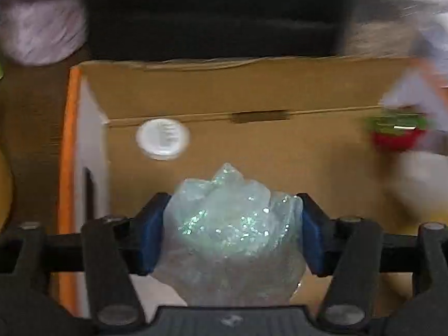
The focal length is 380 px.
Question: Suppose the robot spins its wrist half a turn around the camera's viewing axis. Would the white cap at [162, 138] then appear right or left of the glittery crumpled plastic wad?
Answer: right

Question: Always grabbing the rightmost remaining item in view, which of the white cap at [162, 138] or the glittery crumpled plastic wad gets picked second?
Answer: the white cap

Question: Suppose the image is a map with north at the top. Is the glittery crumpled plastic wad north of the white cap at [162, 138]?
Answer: no

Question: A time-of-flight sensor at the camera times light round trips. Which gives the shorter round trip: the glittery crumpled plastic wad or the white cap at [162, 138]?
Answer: the glittery crumpled plastic wad

